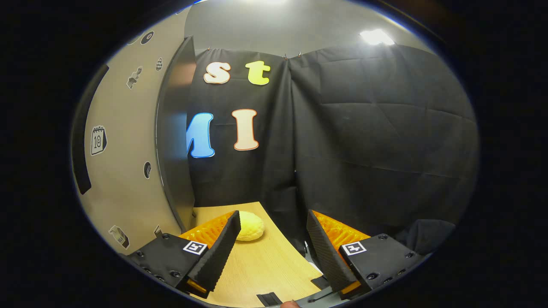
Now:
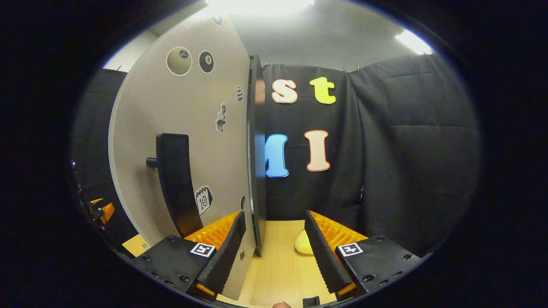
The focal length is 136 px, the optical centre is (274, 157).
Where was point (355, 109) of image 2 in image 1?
[288, 90]
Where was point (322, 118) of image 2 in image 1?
[252, 98]
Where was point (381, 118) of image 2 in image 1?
[314, 97]
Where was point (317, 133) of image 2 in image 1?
[245, 112]
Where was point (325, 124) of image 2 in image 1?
[255, 104]
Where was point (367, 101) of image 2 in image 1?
[302, 83]
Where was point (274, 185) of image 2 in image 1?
[199, 167]
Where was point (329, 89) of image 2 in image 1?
[263, 71]
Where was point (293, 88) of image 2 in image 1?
[227, 70]
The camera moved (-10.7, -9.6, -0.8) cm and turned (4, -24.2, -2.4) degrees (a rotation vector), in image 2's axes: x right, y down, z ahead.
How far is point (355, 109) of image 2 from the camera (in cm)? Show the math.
In image 1: (288, 90)
Lens distortion: too large to triangulate
Estimated depth ≈ 90.7 cm
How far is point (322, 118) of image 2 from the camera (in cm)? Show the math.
In image 1: (252, 98)
Lens distortion: too large to triangulate
Estimated depth ≈ 93.5 cm
